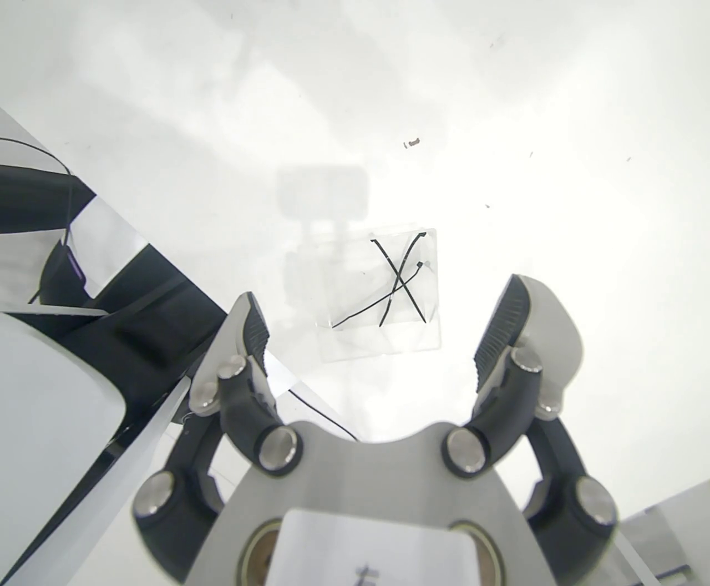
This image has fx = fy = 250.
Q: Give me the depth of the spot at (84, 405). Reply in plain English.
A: The spot at (84, 405) sits about 0.17m away.
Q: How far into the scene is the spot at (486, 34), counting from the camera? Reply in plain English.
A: Estimated at 0.17m.
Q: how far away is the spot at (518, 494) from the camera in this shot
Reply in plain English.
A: Somewhere near 0.29m.
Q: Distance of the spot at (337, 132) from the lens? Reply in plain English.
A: I'd estimate 0.18m.
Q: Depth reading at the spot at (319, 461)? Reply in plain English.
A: Close to 0.06m.
